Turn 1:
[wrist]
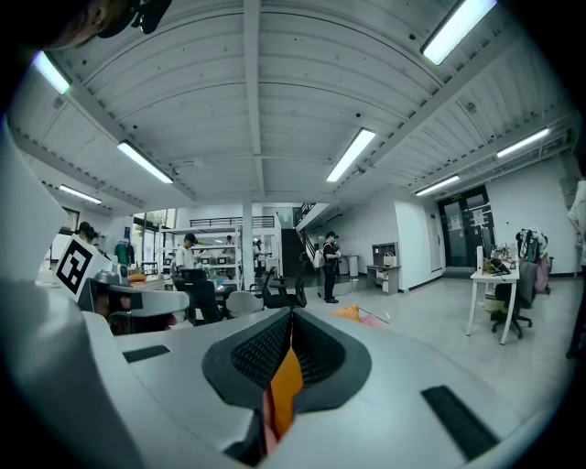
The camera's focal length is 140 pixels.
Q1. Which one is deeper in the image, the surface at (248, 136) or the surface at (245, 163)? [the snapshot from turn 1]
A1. the surface at (245, 163)

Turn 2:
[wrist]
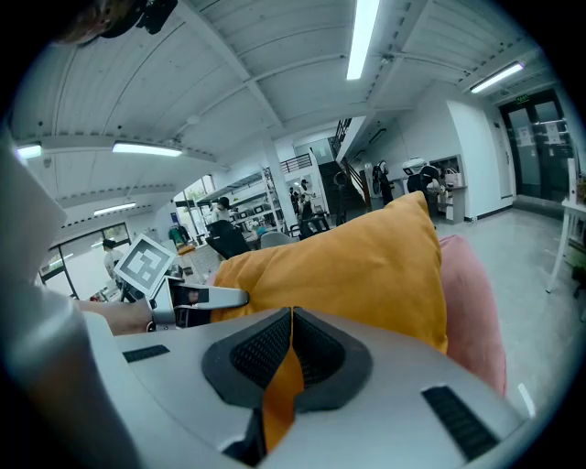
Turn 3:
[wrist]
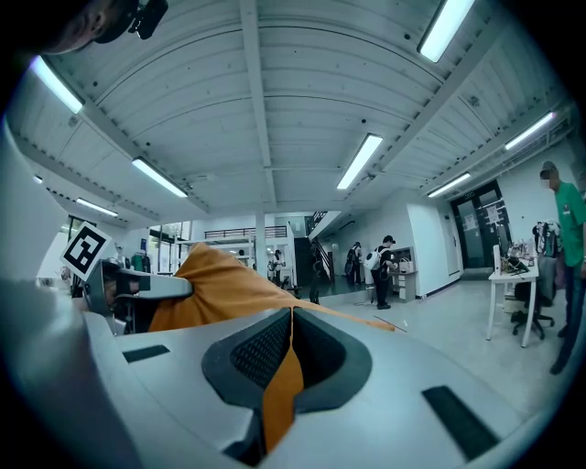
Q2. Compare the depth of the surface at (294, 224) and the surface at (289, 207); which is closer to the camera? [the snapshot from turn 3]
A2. the surface at (289, 207)

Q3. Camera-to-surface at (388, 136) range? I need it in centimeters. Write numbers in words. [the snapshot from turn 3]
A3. one hundred fifty-three centimetres

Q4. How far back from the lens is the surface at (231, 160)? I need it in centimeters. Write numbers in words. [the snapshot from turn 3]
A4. one hundred ninety-eight centimetres

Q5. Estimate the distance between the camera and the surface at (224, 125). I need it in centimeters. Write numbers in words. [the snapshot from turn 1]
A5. one hundred forty-one centimetres

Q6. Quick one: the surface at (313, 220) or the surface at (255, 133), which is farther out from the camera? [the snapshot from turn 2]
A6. the surface at (255, 133)

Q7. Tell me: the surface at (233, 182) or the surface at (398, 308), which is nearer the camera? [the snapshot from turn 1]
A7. the surface at (398, 308)

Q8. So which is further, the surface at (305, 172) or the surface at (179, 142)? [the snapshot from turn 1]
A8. the surface at (305, 172)

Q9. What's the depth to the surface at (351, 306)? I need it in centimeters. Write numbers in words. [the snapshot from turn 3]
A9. three hundred nineteen centimetres

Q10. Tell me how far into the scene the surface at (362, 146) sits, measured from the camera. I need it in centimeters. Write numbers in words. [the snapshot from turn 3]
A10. one hundred thirty-six centimetres

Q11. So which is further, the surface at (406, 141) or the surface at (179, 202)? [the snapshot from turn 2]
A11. the surface at (179, 202)

